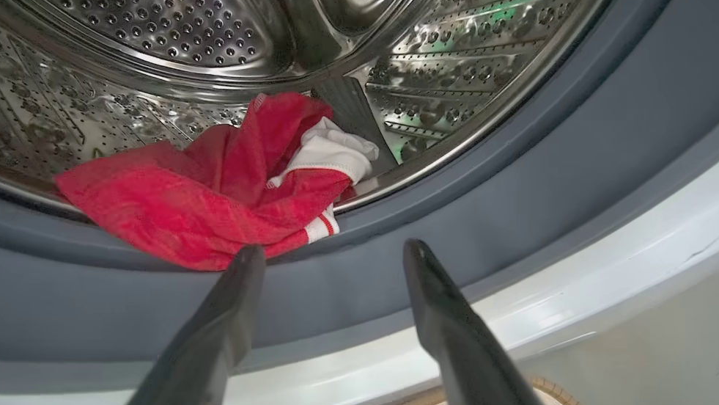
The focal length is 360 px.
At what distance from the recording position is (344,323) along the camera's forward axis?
7.95 inches

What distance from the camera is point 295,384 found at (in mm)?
178

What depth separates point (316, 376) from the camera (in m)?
0.181

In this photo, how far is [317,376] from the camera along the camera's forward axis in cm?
18.1

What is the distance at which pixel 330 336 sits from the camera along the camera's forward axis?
196mm
